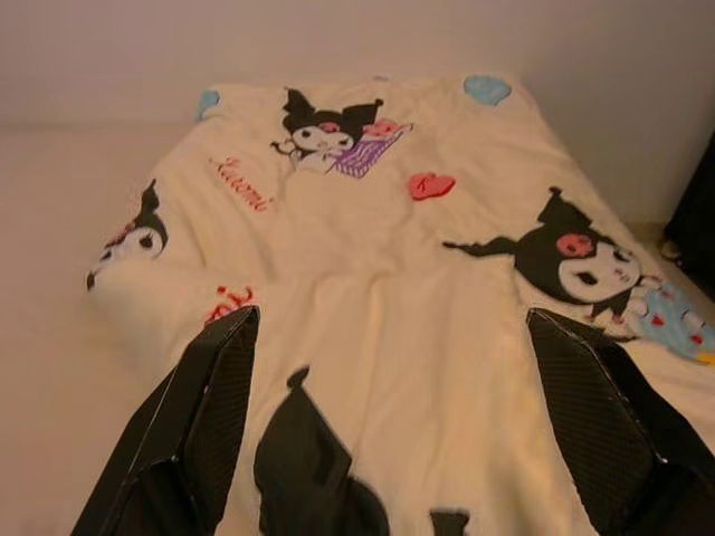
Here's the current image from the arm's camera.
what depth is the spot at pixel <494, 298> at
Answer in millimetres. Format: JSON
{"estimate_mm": 371}
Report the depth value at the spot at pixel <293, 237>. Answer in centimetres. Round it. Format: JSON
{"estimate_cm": 62}
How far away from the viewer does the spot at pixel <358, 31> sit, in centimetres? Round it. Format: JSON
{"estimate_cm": 91}
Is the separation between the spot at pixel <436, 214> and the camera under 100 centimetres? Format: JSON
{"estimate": true}
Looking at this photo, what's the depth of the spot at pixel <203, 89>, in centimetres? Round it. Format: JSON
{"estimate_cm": 98}
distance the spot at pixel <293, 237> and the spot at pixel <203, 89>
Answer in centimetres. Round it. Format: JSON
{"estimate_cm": 55}
